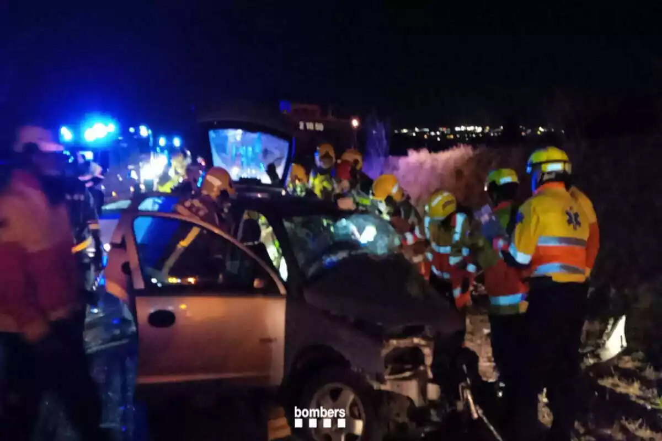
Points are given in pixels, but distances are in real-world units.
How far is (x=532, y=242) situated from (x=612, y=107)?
8.99 metres

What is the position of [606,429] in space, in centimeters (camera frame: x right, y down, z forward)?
(238, 180, 492)

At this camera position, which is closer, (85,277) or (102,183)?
(85,277)

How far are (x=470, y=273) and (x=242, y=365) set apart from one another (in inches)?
93.7

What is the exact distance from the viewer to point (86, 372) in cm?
372

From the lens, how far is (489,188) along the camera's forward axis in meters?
4.91

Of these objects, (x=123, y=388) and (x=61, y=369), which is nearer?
(x=61, y=369)

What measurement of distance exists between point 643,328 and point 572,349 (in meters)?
3.40

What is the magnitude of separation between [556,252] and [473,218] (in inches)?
55.5

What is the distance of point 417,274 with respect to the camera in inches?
192

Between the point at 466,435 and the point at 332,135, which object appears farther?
the point at 332,135

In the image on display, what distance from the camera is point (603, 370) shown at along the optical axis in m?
6.22

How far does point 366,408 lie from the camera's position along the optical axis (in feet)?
13.3

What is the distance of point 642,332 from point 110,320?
678 cm

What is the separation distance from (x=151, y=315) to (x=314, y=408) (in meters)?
1.37

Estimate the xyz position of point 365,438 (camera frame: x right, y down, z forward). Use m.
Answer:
(0.24, 1.55, 4.04)

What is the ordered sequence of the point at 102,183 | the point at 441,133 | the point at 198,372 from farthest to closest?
the point at 441,133
the point at 102,183
the point at 198,372

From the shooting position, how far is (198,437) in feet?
14.5

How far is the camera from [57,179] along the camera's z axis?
3.56 meters

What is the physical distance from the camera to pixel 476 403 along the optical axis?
517 centimetres

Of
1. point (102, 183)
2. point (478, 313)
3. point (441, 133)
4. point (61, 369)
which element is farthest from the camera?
point (441, 133)

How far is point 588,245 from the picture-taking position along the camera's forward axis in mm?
4500

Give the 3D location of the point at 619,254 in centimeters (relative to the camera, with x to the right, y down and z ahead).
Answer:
(425, 51, 838)
